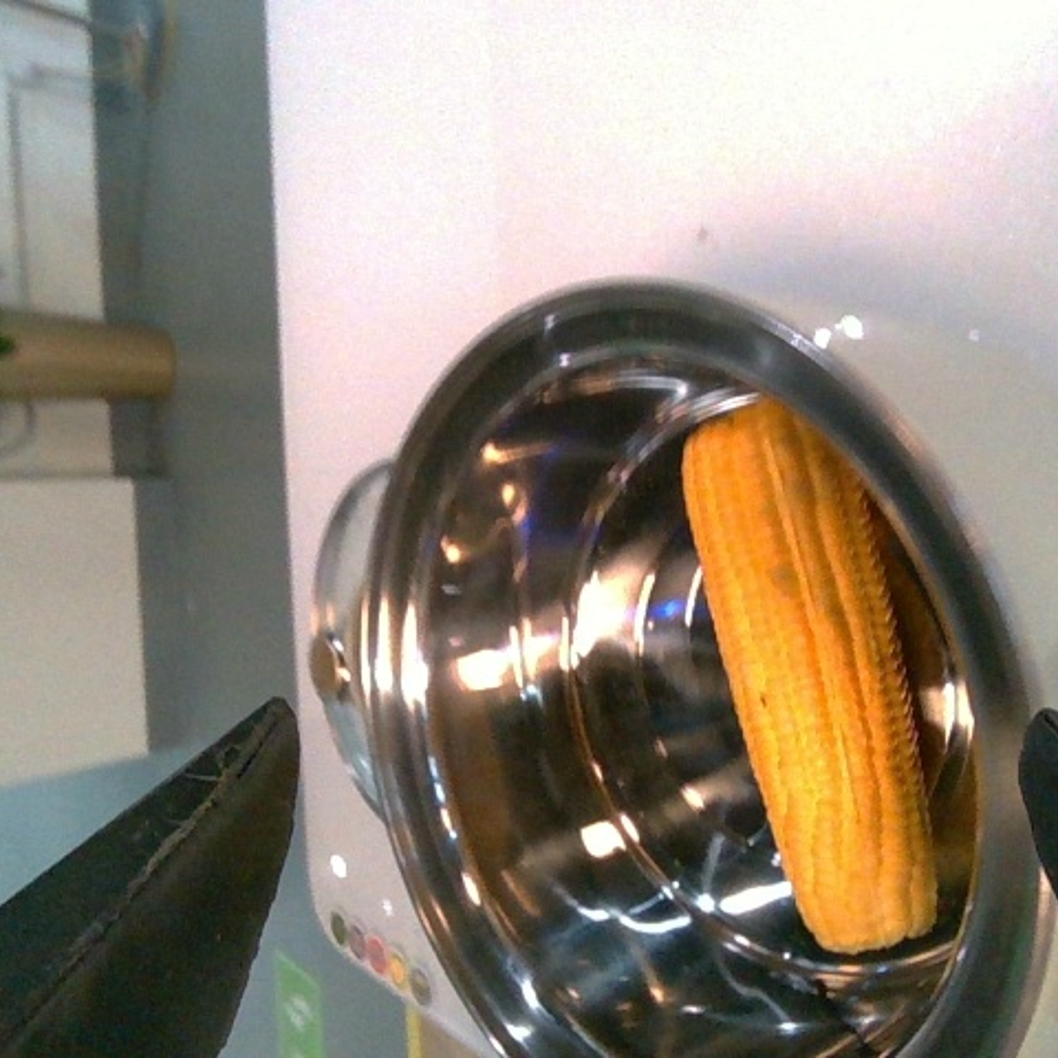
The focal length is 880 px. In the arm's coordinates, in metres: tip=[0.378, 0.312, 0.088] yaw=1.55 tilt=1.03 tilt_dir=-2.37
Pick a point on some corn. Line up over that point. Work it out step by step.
Corn: pixel (779, 512)
Going straight down, the gripper lands at: (1030, 705)
Gap right in the picture ~ -0.078 m
Gap up in the picture ~ 0.048 m
Picture right, in the arm's axes = (cos(yaw), sin(yaw)) = (cos(1.55), sin(1.55)) = (0.021, 1.000)
Picture up, in the arm's axes = (-sin(yaw), cos(yaw)) = (-1.000, 0.021)
Move = gap right * picture right + gap up * picture up = -0.078 * (0.021, 1.000) + 0.048 * (-1.000, 0.021) = (-0.050, -0.077) m
New position = tip + move = (0.378, 0.312) + (-0.050, -0.077) = (0.328, 0.235) m
Distance to move = sqrt((-0.050)**2 + (-0.077)**2) = 0.092 m
Lined up to begin with (within 0.02 m)? 0.092 >= 0.02, so no
